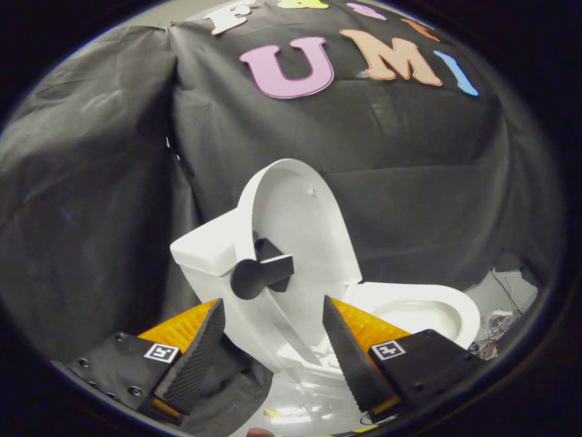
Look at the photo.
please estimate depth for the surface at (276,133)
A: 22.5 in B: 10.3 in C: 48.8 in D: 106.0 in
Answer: A
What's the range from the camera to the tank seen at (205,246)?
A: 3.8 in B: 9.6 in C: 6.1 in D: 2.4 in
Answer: B
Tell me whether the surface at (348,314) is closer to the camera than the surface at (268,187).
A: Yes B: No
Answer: A
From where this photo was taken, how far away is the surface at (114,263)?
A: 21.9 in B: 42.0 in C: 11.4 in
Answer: C
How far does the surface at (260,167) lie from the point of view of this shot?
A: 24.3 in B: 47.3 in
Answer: A
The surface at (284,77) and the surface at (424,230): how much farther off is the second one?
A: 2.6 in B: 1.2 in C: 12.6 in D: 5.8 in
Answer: D
